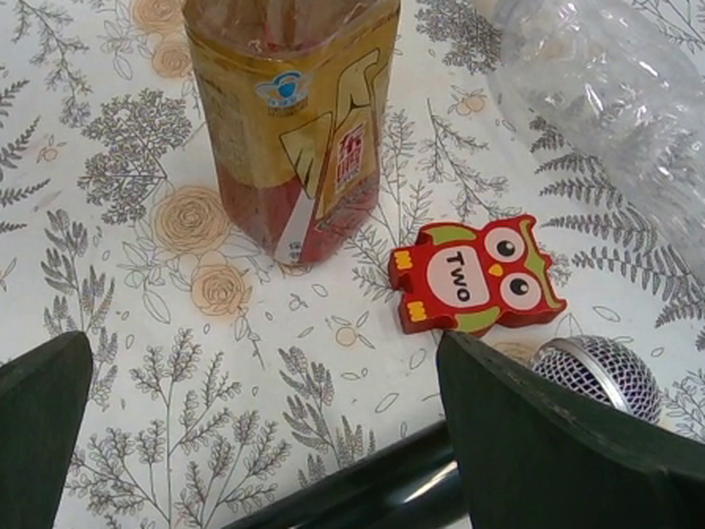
**Swiping the owl block at pixel column 469, row 280 away from the gripper: right or left, from the camera's view? Format: JSON**
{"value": "right"}

**From the camera's view, does putting your hand on the right side of the bottle at pixel column 680, row 146 and pushing move the bottle at pixel column 680, row 146 toward the owl block at pixel column 469, row 280? Format: JSON**
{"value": "yes"}

**Does the bottle at pixel column 680, row 146 come before or after the image centre in a right-to-left scan? Format: JSON**
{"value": "before"}

